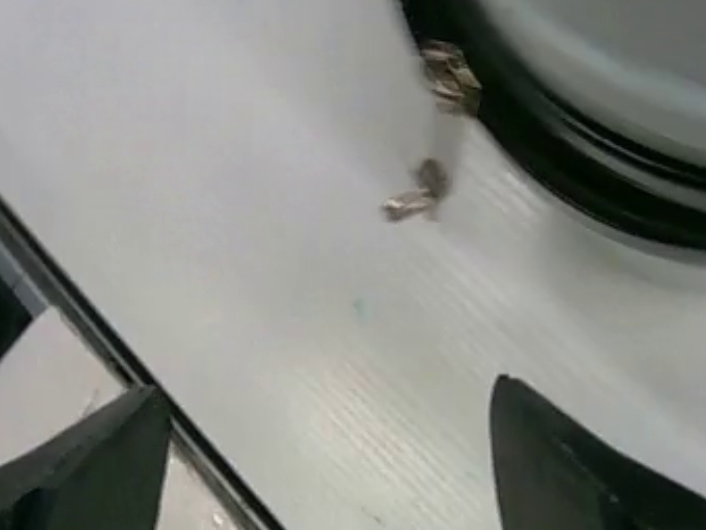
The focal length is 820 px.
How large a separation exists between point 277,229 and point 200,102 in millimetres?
64

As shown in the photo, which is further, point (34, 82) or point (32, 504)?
point (34, 82)

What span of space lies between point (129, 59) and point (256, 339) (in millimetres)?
134

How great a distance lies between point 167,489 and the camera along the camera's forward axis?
299 mm

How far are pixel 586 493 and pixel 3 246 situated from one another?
0.32 meters

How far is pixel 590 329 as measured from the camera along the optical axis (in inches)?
10.08

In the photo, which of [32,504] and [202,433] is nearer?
[32,504]

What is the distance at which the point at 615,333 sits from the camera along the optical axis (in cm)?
25.3

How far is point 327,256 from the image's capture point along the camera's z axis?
29.5cm

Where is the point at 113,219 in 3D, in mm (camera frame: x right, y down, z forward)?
(-97, -18, 333)

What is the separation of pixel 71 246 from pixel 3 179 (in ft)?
0.17

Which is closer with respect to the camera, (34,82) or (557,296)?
(557,296)

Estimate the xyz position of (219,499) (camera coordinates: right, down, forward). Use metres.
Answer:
(-0.048, 0.084, 0.292)

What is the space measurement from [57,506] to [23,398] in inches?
10.12

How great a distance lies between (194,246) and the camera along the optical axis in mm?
316

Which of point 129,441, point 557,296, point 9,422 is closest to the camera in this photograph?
point 129,441

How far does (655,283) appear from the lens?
0.25 m

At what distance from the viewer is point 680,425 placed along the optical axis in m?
0.24

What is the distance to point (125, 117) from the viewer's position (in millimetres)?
340

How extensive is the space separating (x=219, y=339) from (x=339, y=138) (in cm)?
8.6

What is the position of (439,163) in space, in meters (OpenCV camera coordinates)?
(0.030, -0.035, 0.285)

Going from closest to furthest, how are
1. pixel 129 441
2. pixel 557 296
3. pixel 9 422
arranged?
1. pixel 129 441
2. pixel 557 296
3. pixel 9 422

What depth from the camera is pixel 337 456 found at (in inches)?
11.00
